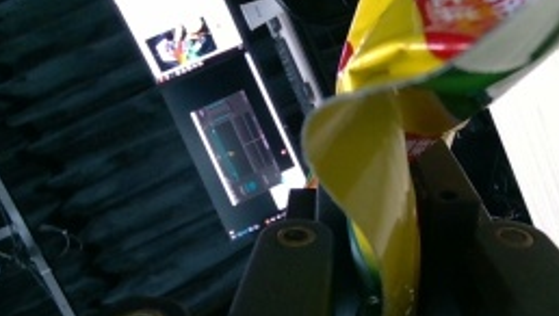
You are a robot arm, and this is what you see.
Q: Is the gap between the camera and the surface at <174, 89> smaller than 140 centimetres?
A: nope
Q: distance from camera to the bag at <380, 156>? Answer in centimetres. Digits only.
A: 7.2
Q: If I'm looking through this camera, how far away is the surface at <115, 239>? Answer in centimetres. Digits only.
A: 223.9
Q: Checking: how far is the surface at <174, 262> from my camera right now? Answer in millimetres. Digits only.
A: 2222
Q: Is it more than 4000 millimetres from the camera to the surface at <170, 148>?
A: nope
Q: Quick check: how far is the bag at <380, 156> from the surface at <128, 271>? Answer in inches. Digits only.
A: 92.3
